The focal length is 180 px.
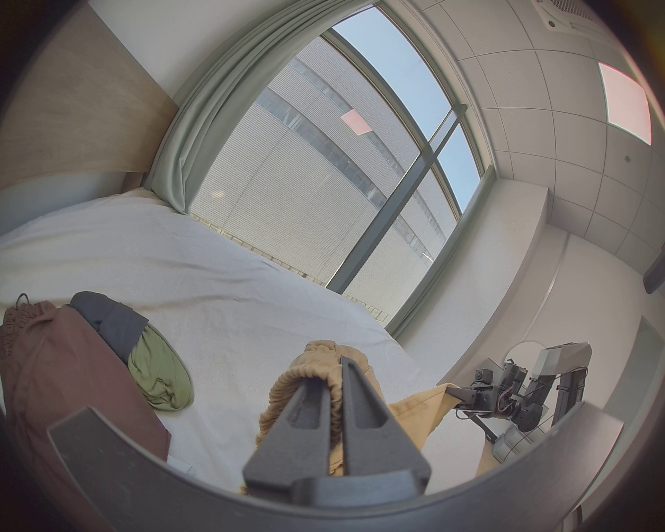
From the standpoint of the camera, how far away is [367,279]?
1682 mm

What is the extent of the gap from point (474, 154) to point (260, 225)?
2664mm

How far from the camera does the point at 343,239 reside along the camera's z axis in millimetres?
1493

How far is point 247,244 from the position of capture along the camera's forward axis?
115.2cm

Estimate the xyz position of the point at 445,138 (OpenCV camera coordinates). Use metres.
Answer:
(1.122, -1.265, 1.339)

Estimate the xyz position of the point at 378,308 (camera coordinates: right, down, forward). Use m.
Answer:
(0.510, 0.459, 1.931)

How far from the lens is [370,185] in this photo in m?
1.395

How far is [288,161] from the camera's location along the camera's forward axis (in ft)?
3.442

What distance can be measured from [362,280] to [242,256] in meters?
1.091

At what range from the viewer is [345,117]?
1.059 metres

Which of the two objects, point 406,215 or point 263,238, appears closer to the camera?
point 263,238

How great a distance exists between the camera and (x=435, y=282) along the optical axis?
76.75 inches

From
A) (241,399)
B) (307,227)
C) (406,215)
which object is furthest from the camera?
(406,215)

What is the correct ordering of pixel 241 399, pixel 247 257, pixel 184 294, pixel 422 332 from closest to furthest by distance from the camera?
pixel 241 399 < pixel 184 294 < pixel 247 257 < pixel 422 332

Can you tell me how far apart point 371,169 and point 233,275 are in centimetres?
128.7

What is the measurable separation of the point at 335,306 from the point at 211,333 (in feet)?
2.863

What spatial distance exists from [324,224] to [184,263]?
1.023 meters

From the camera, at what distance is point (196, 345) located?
11.90 inches

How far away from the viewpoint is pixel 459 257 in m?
1.882

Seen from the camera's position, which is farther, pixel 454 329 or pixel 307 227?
pixel 454 329

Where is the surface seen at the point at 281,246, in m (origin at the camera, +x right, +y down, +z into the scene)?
(-0.368, -0.149, 1.276)

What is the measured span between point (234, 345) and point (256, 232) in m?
0.922
